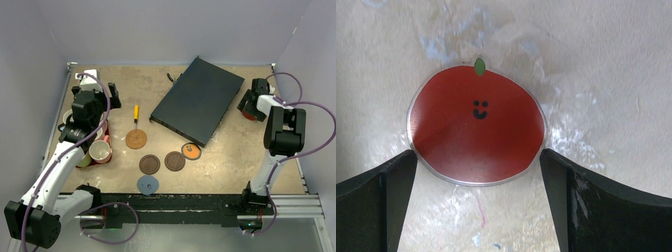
Looking down the gripper's axis, the fingertips are behind the red coaster @ [477, 126] by 0.5 cm.
